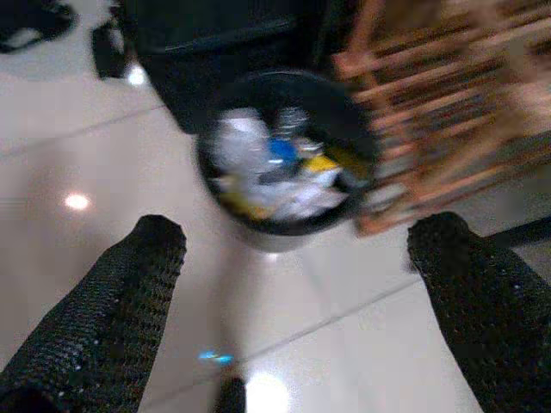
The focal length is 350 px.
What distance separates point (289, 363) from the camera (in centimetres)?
65.4

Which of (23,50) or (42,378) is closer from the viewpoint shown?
(42,378)

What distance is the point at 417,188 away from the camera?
583mm

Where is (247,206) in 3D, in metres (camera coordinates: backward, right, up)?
(-0.587, -0.047, -0.006)

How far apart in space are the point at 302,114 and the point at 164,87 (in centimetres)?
26.4

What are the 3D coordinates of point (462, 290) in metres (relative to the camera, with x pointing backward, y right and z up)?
(-0.081, 0.043, -0.020)

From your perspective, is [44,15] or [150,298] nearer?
[150,298]

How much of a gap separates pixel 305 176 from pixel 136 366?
548 mm

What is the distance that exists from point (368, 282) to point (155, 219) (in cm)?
66.4

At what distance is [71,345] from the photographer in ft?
0.184

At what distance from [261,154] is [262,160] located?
0.010m

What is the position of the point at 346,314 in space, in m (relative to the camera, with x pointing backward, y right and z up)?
(-0.682, 0.138, -0.219)

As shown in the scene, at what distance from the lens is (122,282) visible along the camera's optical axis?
0.222 feet

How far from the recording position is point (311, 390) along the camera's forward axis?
641 millimetres

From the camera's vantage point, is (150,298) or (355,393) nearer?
(150,298)

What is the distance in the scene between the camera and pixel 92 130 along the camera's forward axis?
31.16 inches

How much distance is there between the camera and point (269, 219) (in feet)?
1.923

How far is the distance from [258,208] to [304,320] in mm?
250

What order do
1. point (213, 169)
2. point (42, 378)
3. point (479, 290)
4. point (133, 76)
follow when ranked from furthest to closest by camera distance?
point (133, 76) > point (213, 169) > point (479, 290) > point (42, 378)

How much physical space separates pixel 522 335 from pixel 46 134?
943 millimetres

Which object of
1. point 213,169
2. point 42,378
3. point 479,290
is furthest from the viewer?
point 213,169

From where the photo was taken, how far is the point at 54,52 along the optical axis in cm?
84.4

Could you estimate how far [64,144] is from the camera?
2.581 feet
